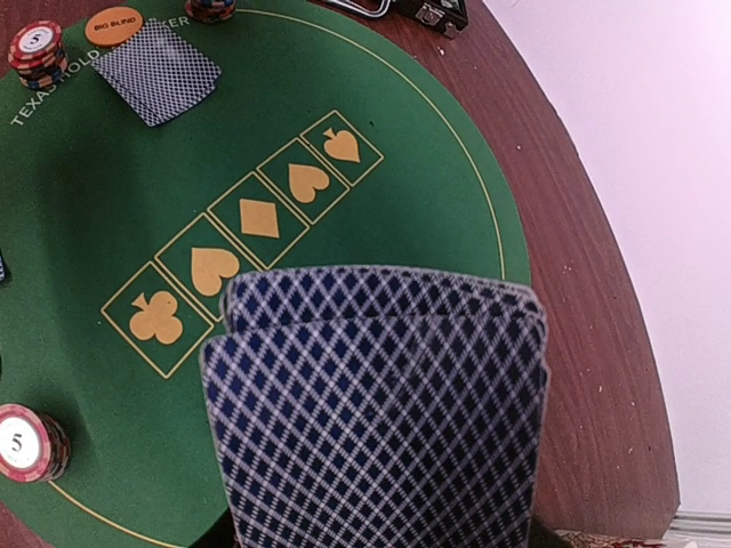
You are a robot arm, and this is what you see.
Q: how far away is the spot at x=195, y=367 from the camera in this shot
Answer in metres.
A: 0.201 m.
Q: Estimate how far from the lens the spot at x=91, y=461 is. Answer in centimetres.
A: 15.8 cm.
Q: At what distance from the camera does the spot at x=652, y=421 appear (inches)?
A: 15.8 in.
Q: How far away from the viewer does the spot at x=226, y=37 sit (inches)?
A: 10.4 in.
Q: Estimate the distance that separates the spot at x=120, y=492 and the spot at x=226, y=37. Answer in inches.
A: 13.1 in.
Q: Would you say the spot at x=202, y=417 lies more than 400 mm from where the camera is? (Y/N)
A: N.
